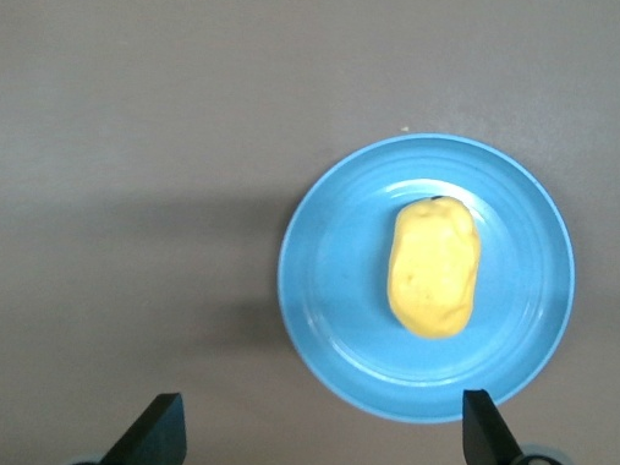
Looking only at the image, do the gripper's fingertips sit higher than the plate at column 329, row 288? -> no
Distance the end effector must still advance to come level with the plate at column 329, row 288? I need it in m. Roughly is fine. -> 0.17m
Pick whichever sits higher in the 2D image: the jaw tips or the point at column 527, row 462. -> the jaw tips
